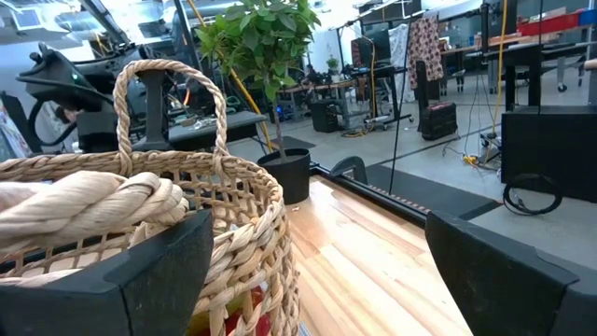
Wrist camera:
Query: Between the spot at (108,69) and the spot at (375,72), which is further from where the shot was taken?
1: the spot at (375,72) 2: the spot at (108,69)
Result: 1
Query: Tell me if the spot at (403,19) is nearer to the camera than 200 cm.
1: No 2: Yes
Result: 1
Query: Which one is farther, camera-wise: the spot at (576,116) or the spot at (212,301)?
1: the spot at (576,116) 2: the spot at (212,301)
Result: 1
Query: Find the depth of the spot at (365,286).
1: 22.4 cm 2: 13.9 cm 3: 36.0 cm
Result: 3
Query: What is the Euclidean distance between the spot at (576,116) and the spot at (365,286)?
1: 254.7 cm 2: 357.8 cm
Result: 1
Query: Camera-to-spot at (505,278) range?
1: 3.4 cm 2: 7.3 cm 3: 1.6 cm 4: 0.8 cm
Result: 2
